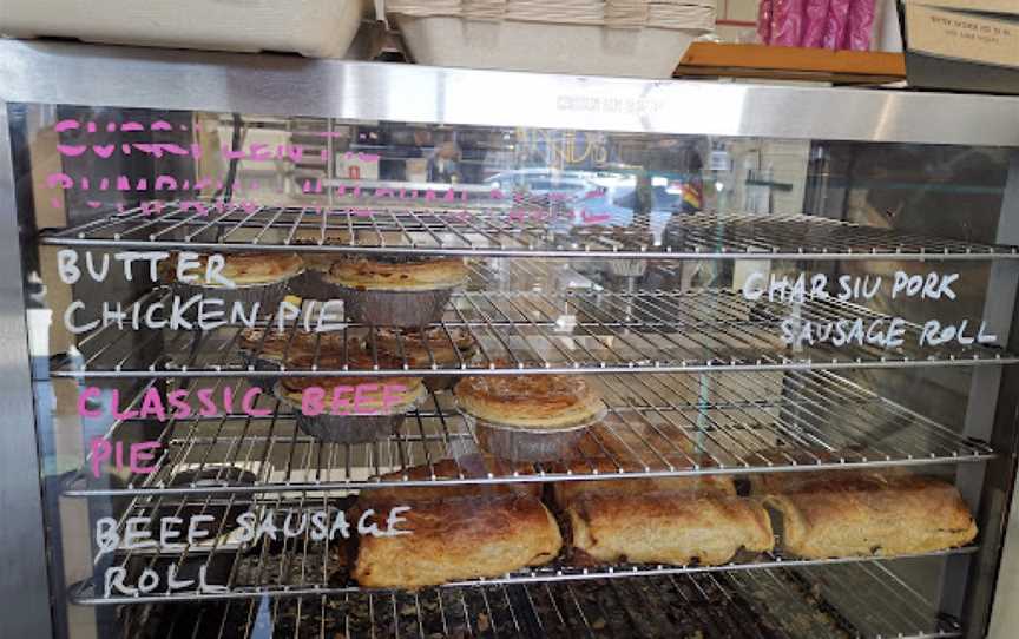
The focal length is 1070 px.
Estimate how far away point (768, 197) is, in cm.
77.6
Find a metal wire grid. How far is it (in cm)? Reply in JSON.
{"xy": [625, 435], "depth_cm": 79.1}
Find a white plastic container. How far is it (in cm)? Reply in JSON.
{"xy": [545, 46], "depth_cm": 61.7}
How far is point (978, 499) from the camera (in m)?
0.740
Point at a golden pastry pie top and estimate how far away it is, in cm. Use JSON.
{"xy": [530, 400], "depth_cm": 73.2}
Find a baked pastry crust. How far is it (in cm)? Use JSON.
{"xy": [867, 513], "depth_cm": 74.8}
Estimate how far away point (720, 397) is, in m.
0.847
